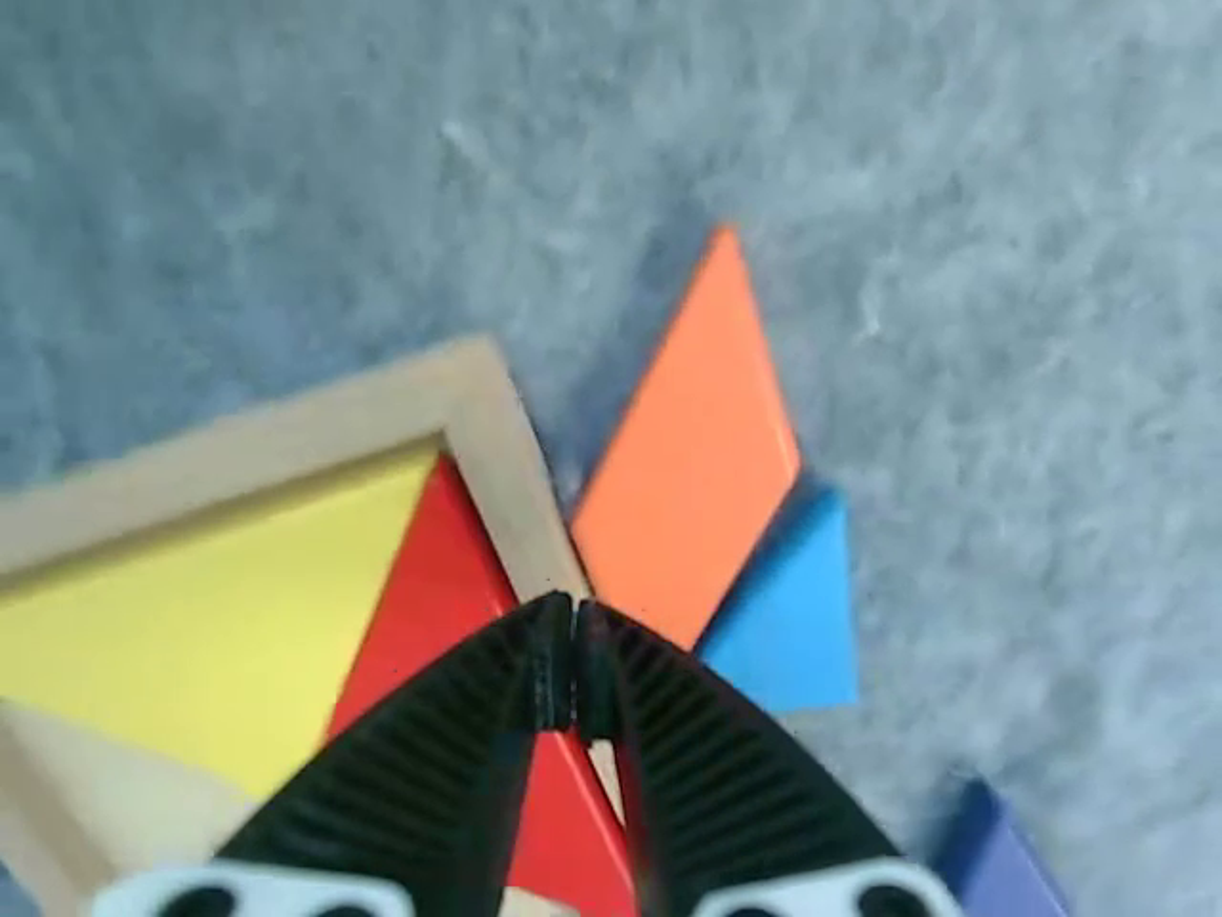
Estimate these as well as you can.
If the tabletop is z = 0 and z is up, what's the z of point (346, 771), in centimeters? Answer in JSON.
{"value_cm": 5.4}

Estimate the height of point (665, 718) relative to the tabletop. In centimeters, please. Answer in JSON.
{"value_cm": 4.1}

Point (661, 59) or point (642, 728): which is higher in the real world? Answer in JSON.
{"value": "point (642, 728)"}

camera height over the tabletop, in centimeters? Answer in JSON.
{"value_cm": 12.1}

